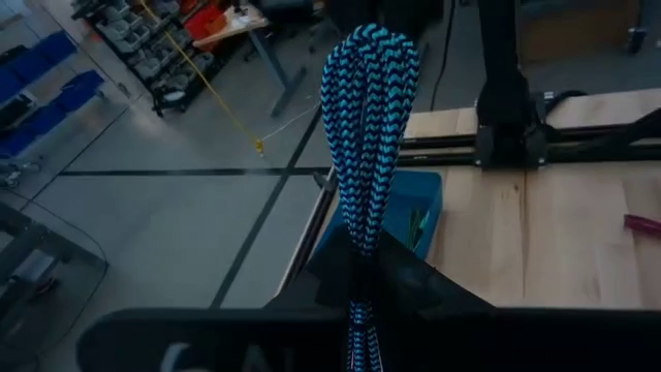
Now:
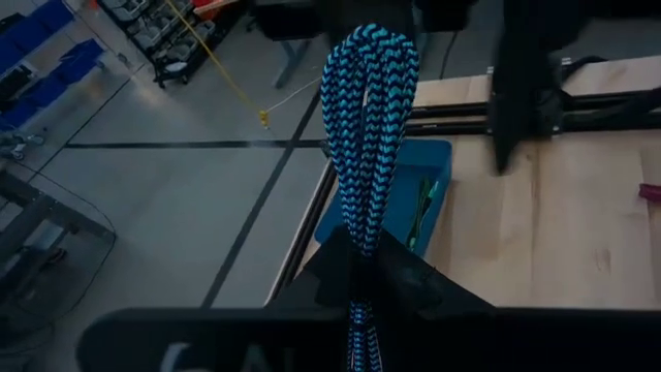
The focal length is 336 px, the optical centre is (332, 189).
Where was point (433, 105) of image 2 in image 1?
[424, 137]
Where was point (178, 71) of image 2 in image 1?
[176, 100]
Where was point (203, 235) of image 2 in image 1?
[198, 263]
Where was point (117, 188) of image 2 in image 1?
[111, 216]
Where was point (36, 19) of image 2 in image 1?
[39, 51]
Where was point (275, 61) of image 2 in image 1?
[271, 90]
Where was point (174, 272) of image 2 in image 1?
[166, 302]
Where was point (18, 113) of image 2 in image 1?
[15, 141]
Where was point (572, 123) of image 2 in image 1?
[557, 155]
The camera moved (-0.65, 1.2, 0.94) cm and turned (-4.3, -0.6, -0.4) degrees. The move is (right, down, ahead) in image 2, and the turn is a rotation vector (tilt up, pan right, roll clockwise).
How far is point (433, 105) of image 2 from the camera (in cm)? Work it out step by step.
Same point in image 1: (424, 137)
Lens distortion: small
With the camera's turn undone = (424, 137) rotated by (4.3, 0.6, 0.4) degrees = (430, 111)
Disparity in y = 111 - 105 = 6 px, too small to triangulate
Depth ~ 75.6 cm
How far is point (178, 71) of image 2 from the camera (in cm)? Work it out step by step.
Same point in image 1: (176, 100)
Lens distortion: small
With the camera's turn undone = (176, 100) rotated by (4.3, 0.6, 0.4) degrees = (177, 72)
Disparity in x = 177 - 178 = -1 px, too small to triangulate
Depth ~ 381.6 cm
